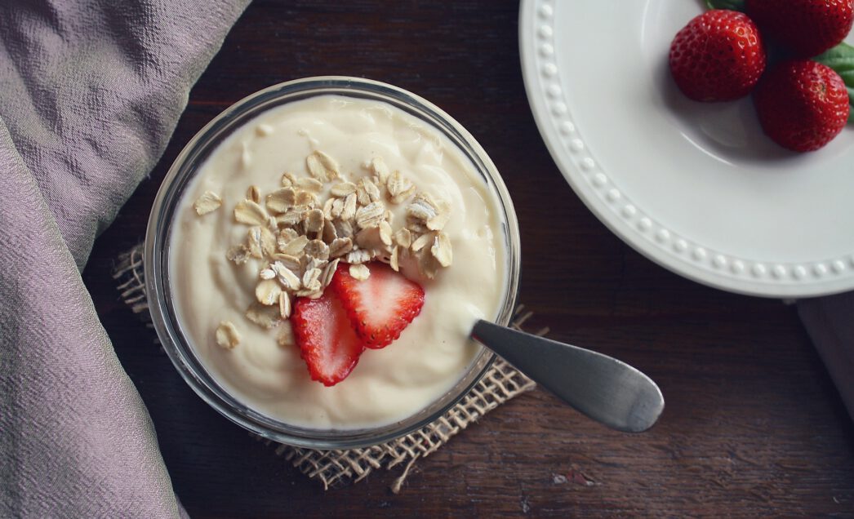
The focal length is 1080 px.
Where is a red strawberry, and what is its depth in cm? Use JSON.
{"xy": [718, 56], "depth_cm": 37.8}
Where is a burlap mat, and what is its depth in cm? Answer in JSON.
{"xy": [383, 452], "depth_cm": 40.0}
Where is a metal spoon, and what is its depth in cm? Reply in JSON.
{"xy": [579, 376], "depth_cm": 32.3}
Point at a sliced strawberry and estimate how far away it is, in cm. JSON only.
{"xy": [378, 302], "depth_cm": 33.9}
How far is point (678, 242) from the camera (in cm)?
38.6
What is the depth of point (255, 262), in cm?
34.6
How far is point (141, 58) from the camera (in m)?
0.38
